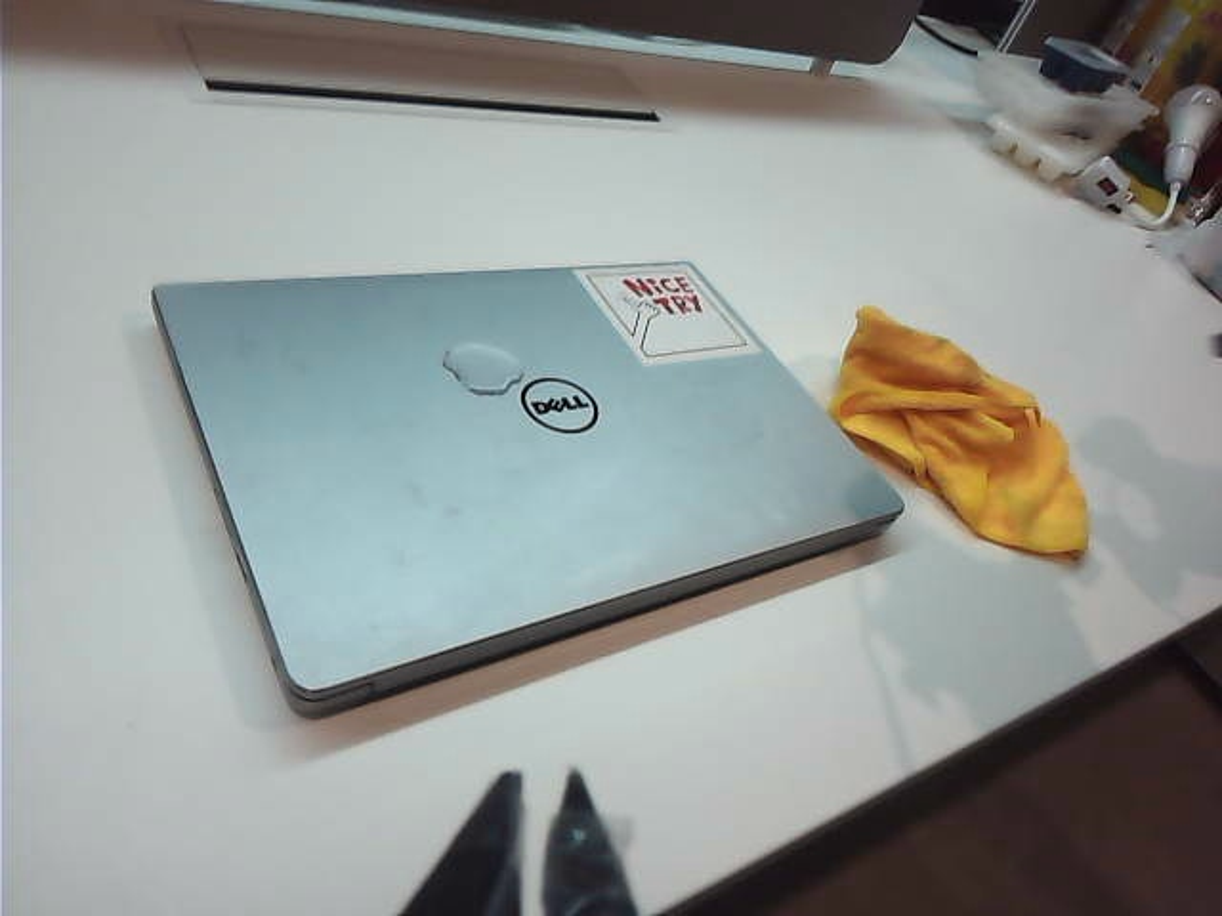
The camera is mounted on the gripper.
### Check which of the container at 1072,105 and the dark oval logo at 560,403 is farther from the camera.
container

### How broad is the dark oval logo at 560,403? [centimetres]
4.0

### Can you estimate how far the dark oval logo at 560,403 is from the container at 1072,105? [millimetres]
837

